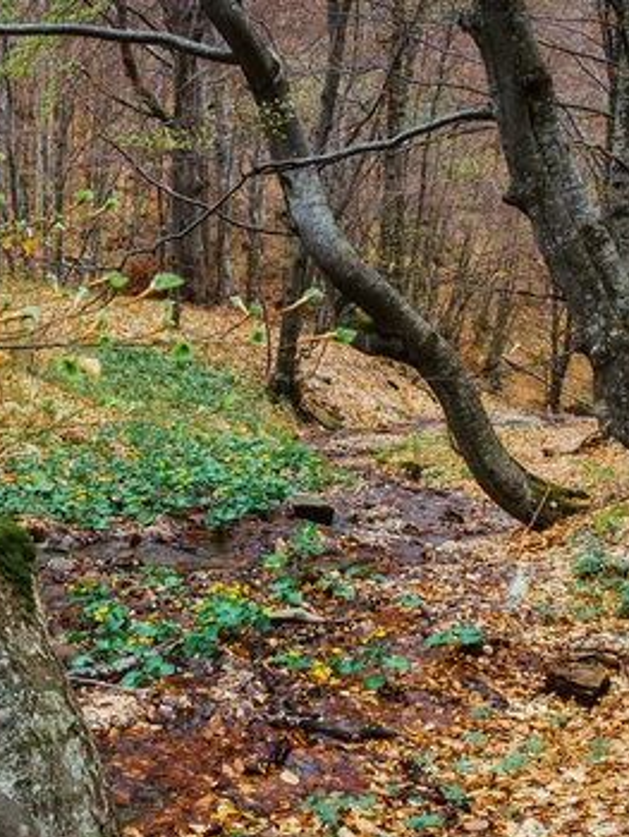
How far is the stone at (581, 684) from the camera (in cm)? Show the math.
Edges: (543, 681), (610, 681)
Actual span ≈ 37.2 cm
Span in the image = 610 - 543 = 67 px
Focal length ≈ 840 px
Depth = focal length × actual span / span in the image = 840 × 37.2 / 67 = 466.4 cm
